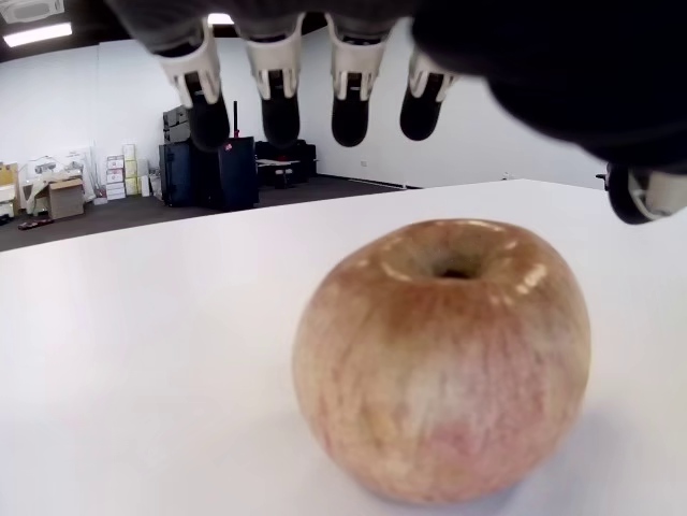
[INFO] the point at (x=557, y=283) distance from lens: 89 mm.
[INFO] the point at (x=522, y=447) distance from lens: 80 mm.
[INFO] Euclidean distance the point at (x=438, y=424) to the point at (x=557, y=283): 40 mm.
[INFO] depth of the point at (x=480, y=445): 77 mm.
